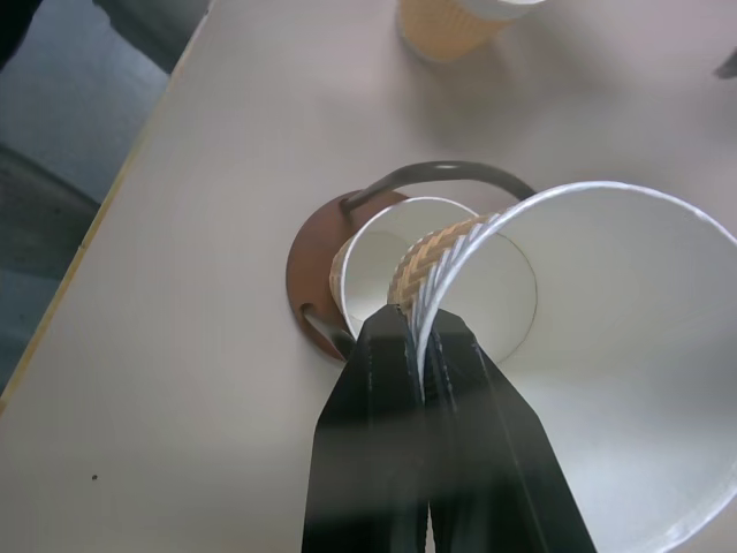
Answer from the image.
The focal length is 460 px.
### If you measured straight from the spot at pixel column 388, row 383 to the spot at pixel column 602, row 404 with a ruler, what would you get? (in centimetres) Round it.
The distance is about 7 cm.

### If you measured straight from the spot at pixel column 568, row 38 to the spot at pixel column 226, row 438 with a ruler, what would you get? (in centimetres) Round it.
The distance is about 34 cm.

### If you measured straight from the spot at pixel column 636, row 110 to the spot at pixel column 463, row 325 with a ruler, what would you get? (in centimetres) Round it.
The distance is about 33 cm.

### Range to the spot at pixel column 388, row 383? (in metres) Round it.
It's about 0.07 m away.

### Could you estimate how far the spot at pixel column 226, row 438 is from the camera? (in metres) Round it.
It's roughly 0.26 m from the lens.

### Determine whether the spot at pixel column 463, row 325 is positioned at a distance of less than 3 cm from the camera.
No.

